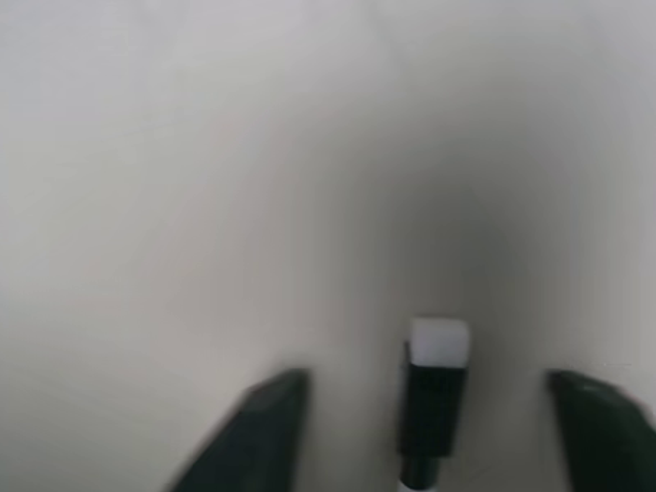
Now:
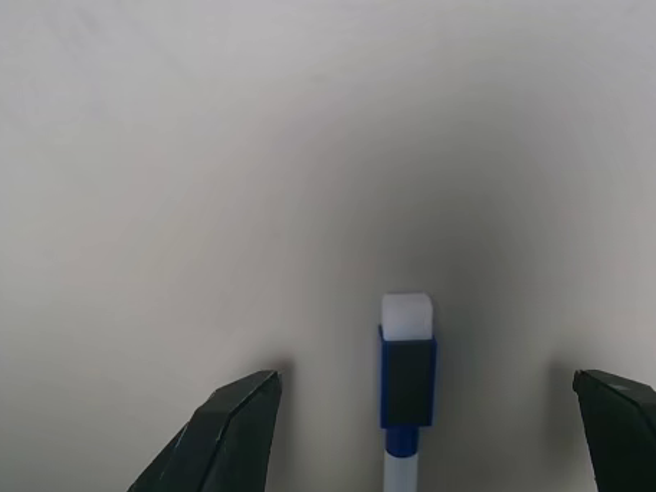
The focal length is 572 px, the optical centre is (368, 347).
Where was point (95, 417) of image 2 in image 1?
[365, 400]
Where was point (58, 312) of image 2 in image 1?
[367, 284]
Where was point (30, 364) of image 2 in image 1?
[319, 336]
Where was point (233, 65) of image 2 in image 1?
[650, 35]
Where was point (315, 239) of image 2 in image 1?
out of view
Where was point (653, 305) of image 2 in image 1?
out of view
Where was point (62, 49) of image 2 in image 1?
out of view
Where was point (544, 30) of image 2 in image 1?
out of view
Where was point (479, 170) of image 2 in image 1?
out of view
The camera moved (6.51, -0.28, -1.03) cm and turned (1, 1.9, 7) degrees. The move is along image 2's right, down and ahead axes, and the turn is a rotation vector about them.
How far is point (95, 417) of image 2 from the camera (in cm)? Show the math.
Same point in image 1: (365, 400)
Lens distortion: small
Corrected for the turn = (365, 400) rotated by (-1, -1.9, -7) degrees = (353, 411)
Shift in x = 353 - 95 = 258 px
Pixels from centre = 353 - 368 = -15 px
Depth = (focal length · move right - pixels from centre · move ahead) / shift = (572 · 6.51 - (-15) · (-1.03)) / 258 = (3723.72 - 15.45) / 258 = 3708.27 / 258 = 14.4 cm
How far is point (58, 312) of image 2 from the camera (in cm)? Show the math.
Same point in image 1: (367, 284)
Lens distortion: small
Corrected for the turn = (367, 284) rotated by (-1, -1.9, -7) degrees = (341, 296)
Shift in x = 341 - 58 = 283 px
Pixels from centre = 341 - 368 = -27 px
Depth = (focal length · move right - pixels from centre · move ahead) / shift = (572 · 6.51 - (-27) · (-1.03)) / 283 = (3723.72 - 27.81) / 283 = 3695.91 / 283 = 13.1 cm
